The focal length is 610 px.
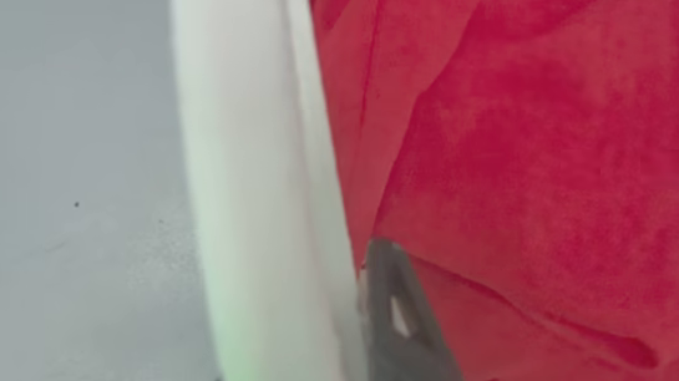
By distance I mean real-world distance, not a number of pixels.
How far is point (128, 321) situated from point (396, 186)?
120mm

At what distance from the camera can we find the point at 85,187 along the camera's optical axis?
23.6 cm

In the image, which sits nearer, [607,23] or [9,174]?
[607,23]

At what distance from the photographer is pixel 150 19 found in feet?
0.793

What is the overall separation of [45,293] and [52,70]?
3.35 inches

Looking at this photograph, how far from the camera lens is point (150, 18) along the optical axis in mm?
242

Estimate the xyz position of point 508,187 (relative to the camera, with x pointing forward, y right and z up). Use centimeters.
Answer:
(18.1, 5.0, 0.1)

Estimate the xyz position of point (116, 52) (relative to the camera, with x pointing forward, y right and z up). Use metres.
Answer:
(0.240, -0.086, 0.053)

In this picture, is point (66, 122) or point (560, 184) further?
point (66, 122)

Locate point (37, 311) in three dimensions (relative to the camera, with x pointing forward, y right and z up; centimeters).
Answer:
(23.2, -11.4, -4.6)

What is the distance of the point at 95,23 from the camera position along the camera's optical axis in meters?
0.240

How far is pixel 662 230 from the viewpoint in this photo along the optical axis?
17.4cm

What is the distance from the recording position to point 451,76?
0.619 ft

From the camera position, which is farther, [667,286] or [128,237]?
[128,237]

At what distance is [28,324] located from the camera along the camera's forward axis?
231mm

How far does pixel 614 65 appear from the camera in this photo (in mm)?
182

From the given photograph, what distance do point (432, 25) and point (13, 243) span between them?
0.173 m

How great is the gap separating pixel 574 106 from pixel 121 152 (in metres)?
0.164

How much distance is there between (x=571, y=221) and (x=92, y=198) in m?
0.173

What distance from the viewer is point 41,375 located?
0.750 feet

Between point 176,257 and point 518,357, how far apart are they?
13.2 centimetres
